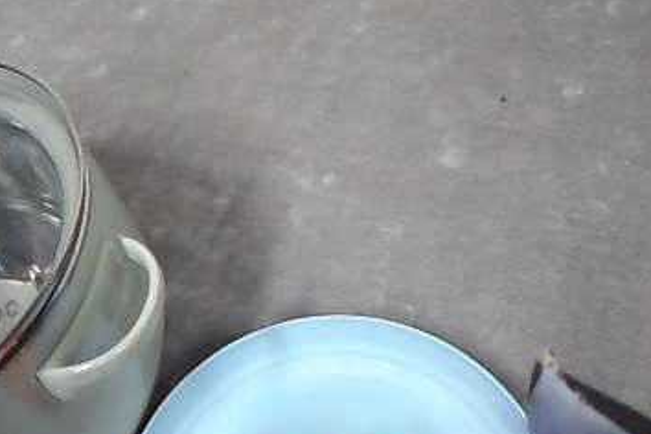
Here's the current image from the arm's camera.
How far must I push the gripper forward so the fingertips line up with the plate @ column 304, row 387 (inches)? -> 10.1
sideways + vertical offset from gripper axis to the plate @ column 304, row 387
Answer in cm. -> right: 3.3 and down: 16.3
